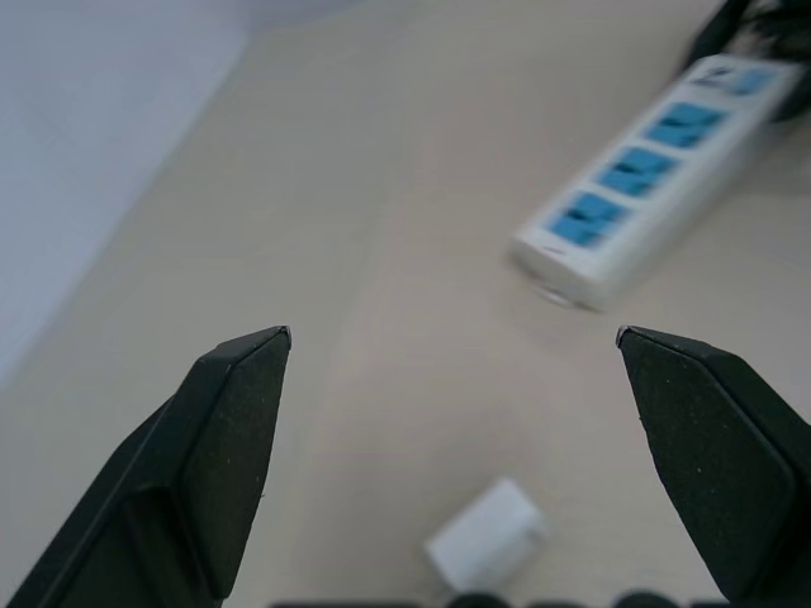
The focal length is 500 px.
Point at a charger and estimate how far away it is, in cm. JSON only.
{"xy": [488, 546], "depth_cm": 20.5}
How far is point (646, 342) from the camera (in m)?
0.09
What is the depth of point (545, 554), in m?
0.20
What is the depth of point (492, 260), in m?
0.32
